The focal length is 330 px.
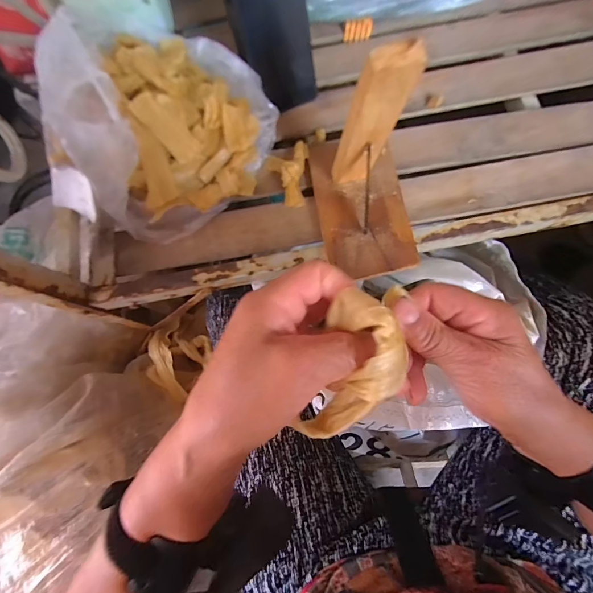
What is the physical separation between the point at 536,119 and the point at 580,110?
5.7cm

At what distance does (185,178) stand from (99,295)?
0.17 m

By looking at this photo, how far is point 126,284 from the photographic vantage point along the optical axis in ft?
1.26

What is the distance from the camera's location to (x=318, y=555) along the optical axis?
0.34 m

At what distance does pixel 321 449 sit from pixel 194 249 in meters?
0.28

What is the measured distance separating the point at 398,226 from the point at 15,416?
555mm

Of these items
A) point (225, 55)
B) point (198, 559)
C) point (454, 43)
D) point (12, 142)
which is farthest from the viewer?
point (454, 43)

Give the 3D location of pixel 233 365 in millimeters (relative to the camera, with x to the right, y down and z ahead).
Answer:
(-30, 33, 158)

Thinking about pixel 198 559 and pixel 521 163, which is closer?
pixel 198 559

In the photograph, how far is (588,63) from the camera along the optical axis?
0.45m

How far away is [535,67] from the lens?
17.84 inches

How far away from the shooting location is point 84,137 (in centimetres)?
34.7

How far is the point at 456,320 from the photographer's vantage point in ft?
0.64

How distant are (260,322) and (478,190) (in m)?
0.36

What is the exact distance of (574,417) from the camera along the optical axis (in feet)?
0.64

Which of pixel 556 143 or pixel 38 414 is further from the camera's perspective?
pixel 38 414

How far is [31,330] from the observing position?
48.1cm

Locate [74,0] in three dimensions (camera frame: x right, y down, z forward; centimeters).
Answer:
(-26.3, -35.1, 39.1)

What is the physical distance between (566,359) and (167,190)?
0.49 metres

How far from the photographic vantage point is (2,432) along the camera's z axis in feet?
1.43

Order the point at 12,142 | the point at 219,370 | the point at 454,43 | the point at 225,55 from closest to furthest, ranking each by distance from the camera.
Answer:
the point at 219,370 → the point at 12,142 → the point at 225,55 → the point at 454,43

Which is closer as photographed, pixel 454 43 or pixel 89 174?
pixel 89 174

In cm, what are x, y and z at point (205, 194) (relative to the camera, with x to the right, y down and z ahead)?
(-10.6, -11.9, 38.5)
